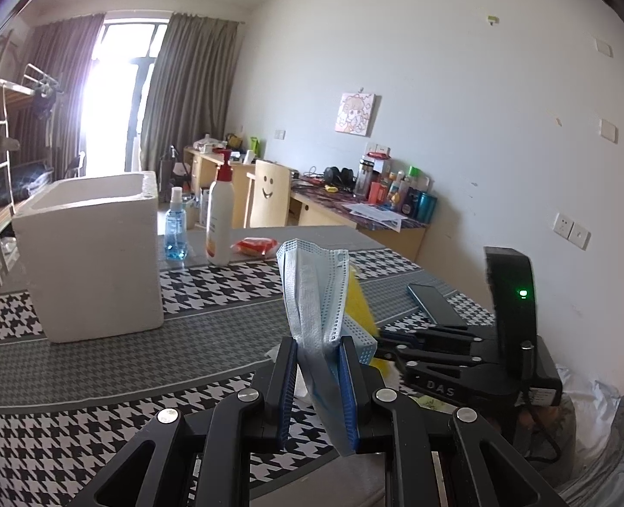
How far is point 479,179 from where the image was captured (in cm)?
106.5

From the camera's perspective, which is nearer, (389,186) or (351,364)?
(351,364)

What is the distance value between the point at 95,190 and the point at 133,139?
3656 millimetres

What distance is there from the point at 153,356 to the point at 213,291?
0.151 meters

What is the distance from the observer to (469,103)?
1.022 meters

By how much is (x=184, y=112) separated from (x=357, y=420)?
3.989 m

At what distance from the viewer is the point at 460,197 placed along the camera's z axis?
115.2 centimetres

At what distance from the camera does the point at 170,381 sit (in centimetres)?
21.9

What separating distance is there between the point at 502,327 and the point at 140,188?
0.443 metres

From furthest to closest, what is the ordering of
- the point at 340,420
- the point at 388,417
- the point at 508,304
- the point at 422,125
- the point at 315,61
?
the point at 315,61 > the point at 422,125 > the point at 508,304 > the point at 340,420 > the point at 388,417

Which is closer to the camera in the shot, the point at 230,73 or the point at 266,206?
the point at 266,206

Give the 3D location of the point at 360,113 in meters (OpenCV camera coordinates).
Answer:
(0.311, -0.927, 1.559)

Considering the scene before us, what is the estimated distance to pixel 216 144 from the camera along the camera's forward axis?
8.964ft

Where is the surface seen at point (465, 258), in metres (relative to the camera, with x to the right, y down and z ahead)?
(0.756, 0.010, 1.160)

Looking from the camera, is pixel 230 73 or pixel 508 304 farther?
pixel 230 73

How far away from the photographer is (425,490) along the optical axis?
3.5 centimetres

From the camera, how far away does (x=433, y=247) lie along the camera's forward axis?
1.297 meters

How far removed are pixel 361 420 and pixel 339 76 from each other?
6.972 feet

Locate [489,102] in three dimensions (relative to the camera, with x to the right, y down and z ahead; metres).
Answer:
(0.860, -0.767, 0.938)

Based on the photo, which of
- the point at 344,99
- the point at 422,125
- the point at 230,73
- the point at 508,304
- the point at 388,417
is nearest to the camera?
the point at 388,417

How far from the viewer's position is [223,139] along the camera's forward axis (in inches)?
135.69

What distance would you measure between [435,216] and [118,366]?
1.399m

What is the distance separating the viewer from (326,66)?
69.11 inches
